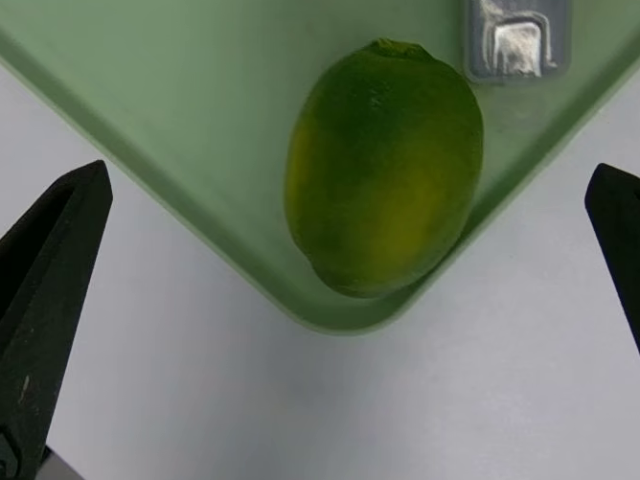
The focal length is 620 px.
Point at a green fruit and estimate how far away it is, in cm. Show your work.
Pixel: (387, 137)
Edges: (348, 294), (415, 45)
Apparent size = sqrt((415 - 348)^2 + (294 - 45)^2) = 258 px
Physical size: about 8.4 cm
Distance from the camera = focal length * physical size / apparent size = 620 * 8.4 / 258 = 20.2 cm
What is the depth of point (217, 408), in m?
0.282
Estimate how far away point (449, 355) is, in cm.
25.7
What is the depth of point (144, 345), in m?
0.284
